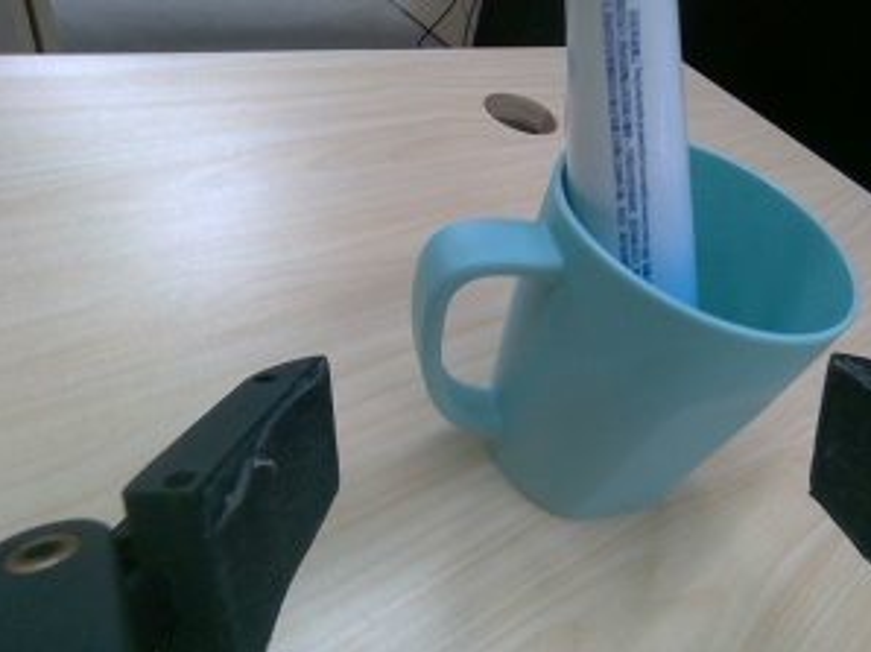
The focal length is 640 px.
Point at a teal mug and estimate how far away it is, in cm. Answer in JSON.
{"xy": [635, 375], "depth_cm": 15.3}
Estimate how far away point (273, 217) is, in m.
0.268
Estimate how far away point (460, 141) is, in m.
0.360
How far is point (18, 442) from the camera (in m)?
0.173
